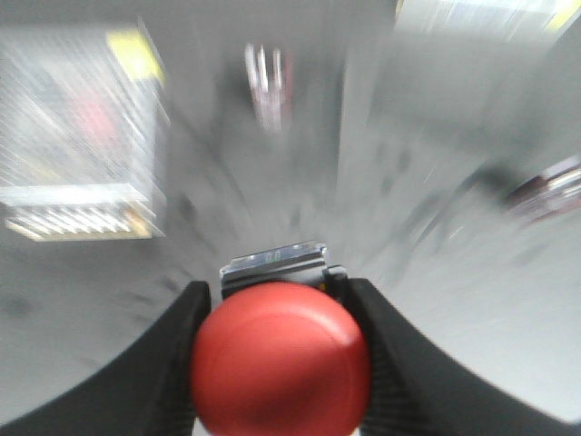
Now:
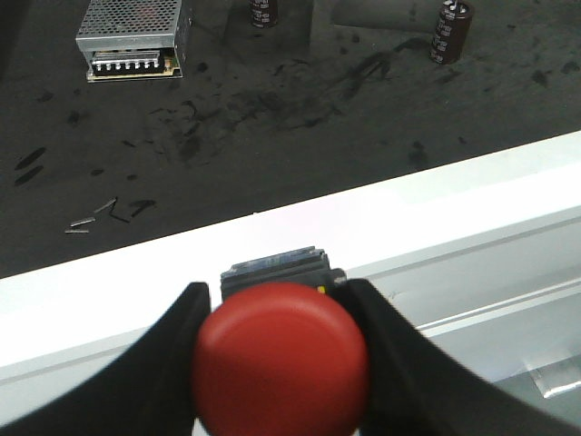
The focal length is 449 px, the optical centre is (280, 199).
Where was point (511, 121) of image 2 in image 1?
out of view
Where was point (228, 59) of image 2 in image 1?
[223, 194]
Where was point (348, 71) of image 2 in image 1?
[391, 230]
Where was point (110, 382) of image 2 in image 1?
on the gripper
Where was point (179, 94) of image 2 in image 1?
[157, 264]
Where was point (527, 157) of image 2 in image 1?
out of view
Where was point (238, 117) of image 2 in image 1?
hidden
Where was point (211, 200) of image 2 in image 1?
out of view
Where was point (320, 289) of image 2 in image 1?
moved
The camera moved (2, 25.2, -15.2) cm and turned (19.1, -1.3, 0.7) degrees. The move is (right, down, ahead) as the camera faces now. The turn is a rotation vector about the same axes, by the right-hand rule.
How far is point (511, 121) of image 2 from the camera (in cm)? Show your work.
Match in image 1: out of view, so can't triangulate
Depth by eye ≈ 39.5 cm
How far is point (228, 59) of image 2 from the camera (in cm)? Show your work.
Match in image 1: (223, 194)
Lens distortion: small
With the camera's turn undone = (223, 194) rotated by (-19.1, 1.3, -0.7) degrees = (232, 349)
Parallax in y = 349 - 59 = 290 px
Pixels from centre = 349 - 199 = 150 px
Depth = (focal length × move down - pixels from centre × move ahead) / parallax = (449 × 25.2 - 150 × (-15.2)) / 290 = (11314.8 - (-2280)) / 290 = 13594.8 / 290 = 46.9 cm
